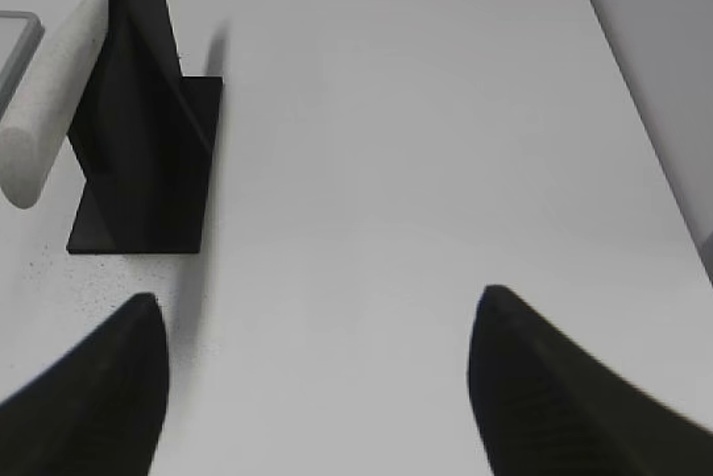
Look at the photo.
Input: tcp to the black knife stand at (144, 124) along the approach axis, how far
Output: Around 26.3 cm
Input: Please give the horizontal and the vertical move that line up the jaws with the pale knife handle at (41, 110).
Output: Left: 10.7 cm, then up: 0.2 cm
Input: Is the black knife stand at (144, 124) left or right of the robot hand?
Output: Left
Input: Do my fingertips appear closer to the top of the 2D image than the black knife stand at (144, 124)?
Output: No
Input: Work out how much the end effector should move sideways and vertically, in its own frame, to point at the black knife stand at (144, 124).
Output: Left: 9.8 cm, then down: 3.9 cm
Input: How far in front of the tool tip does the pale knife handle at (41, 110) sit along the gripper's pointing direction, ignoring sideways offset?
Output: Around 14.9 cm
